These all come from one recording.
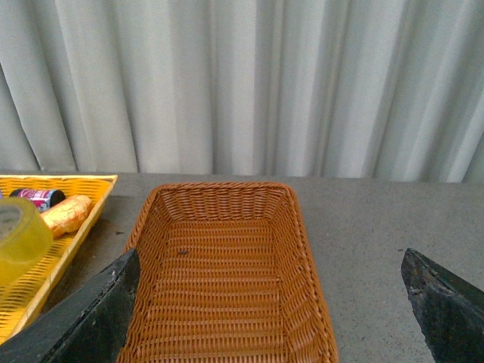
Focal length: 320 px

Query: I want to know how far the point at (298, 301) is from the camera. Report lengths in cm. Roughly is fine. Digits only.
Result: 38
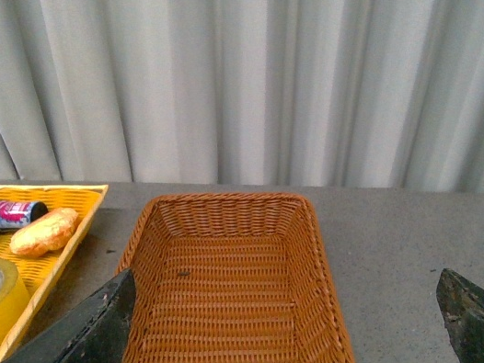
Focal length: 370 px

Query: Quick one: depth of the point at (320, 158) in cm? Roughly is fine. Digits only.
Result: 71
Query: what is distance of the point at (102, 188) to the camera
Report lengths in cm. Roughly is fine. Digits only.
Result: 59
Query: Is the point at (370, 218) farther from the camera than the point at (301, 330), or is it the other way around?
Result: point at (370, 218)
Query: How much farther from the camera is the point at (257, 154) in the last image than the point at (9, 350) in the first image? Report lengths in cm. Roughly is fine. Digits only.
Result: 65
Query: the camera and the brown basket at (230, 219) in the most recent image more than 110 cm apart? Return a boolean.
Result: False
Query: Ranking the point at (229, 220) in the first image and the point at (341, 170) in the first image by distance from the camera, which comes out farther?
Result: point at (341, 170) in the first image
